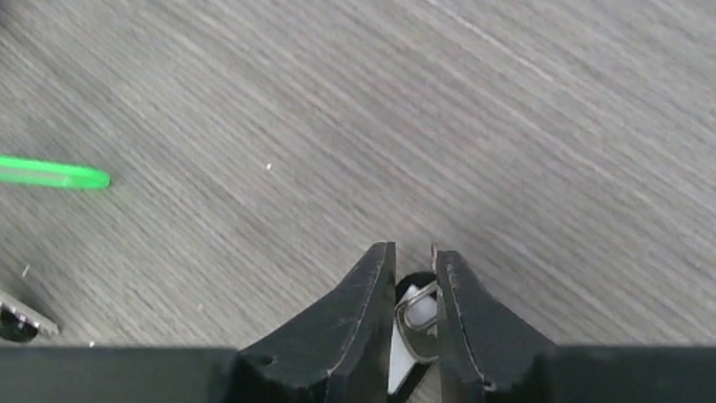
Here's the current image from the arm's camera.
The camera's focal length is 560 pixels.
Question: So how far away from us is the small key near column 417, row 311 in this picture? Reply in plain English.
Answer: The small key near column 417, row 311 sits about 168mm away.

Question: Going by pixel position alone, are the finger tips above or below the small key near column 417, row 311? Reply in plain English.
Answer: In the photo, the finger tips are above the small key near column 417, row 311.

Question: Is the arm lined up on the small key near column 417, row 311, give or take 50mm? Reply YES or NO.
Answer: YES

